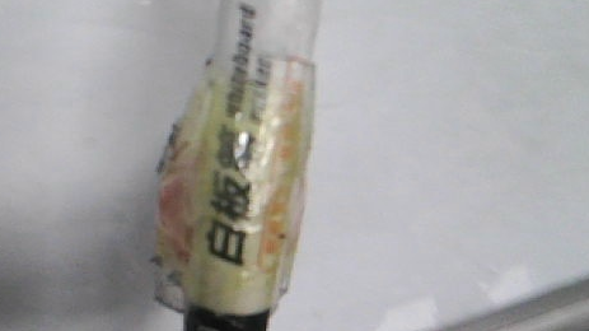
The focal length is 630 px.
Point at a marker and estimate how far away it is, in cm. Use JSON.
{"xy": [233, 164], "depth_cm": 9.1}
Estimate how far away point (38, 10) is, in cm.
13.0
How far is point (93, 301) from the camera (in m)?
0.17
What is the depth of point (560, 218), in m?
0.19
